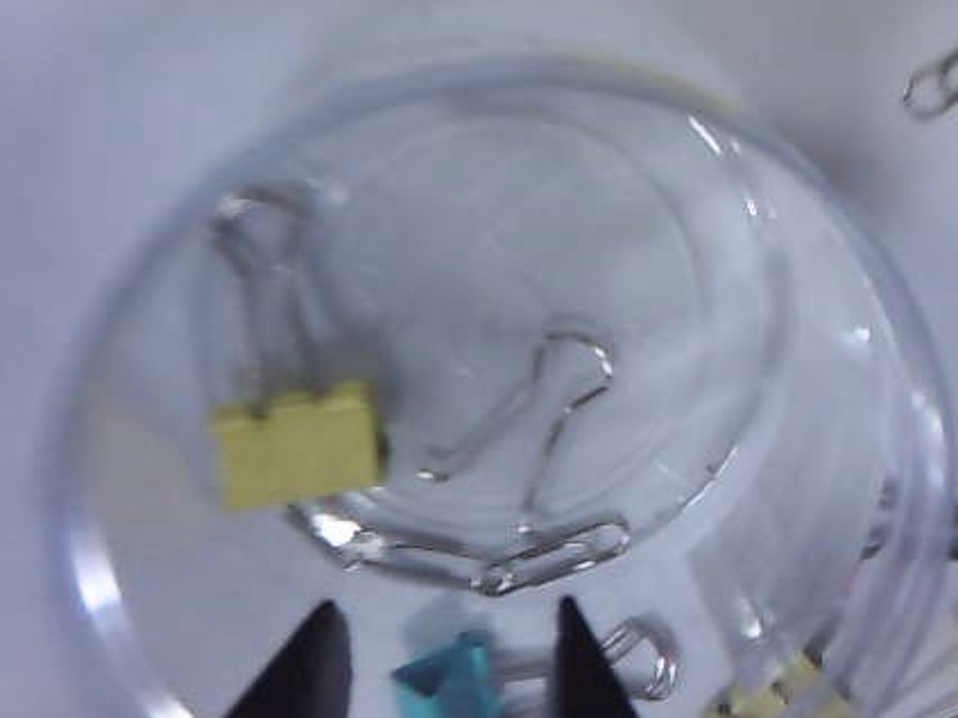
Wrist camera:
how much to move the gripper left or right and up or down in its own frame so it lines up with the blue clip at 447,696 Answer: left: 0.4 inches; down: 3.2 inches
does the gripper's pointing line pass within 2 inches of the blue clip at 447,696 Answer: no
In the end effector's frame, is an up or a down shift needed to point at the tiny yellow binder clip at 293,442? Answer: down
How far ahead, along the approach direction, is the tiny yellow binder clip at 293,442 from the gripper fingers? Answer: ~2.2 inches
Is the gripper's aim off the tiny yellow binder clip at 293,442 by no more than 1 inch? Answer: no
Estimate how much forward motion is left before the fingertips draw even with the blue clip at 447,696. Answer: ~1.8 inches
